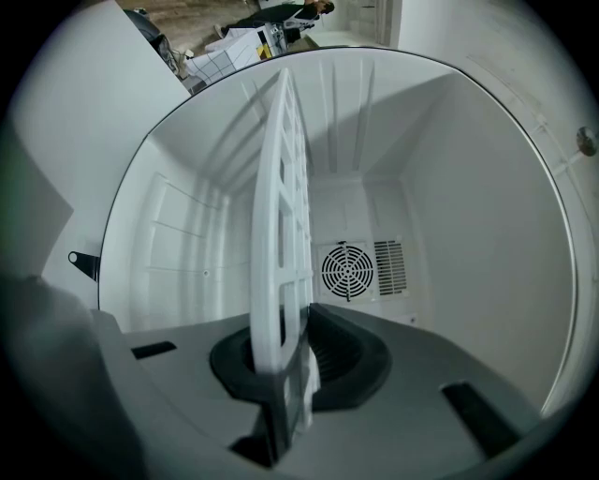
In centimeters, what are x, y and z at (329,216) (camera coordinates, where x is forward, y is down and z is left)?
(24.7, -3.7, -4.8)

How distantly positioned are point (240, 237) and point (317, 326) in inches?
8.80

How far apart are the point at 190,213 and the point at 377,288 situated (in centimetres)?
32.4

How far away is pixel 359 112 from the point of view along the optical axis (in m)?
0.130

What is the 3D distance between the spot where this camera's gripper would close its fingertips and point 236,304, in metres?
0.181

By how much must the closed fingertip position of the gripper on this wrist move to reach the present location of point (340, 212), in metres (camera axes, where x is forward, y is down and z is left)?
(0.139, -0.097, -0.074)

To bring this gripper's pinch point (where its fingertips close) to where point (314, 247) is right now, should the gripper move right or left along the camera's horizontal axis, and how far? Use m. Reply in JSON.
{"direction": "right", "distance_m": 0.028}

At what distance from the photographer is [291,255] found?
8.1cm

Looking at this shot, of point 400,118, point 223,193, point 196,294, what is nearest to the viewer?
point 400,118

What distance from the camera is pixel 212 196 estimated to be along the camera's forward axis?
0.760 feet

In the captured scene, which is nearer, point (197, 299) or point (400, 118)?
point (400, 118)

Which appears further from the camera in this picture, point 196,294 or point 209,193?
point 209,193

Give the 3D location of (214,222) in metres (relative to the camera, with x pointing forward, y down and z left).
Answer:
(0.238, -0.027, 0.163)

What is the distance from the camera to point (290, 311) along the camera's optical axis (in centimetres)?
7.8

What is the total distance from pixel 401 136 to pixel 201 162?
30.2 cm

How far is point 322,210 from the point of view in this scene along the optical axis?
0.252 meters

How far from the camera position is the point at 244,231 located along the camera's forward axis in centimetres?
26.3

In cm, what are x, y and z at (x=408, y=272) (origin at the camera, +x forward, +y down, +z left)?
(20.0, 5.9, -17.6)

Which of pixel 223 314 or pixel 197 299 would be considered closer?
pixel 197 299

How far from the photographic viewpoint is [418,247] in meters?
0.202

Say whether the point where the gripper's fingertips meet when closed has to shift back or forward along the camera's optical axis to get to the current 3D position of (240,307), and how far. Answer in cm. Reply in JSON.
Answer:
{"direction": "forward", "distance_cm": 12.5}

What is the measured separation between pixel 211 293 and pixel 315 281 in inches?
7.24

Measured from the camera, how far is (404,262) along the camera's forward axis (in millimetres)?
206

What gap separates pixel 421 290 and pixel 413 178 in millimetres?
191

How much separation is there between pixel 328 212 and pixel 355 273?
0.114 metres

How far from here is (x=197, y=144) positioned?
0.153m

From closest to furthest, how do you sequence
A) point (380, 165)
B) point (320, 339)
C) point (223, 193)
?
point (320, 339) < point (380, 165) < point (223, 193)
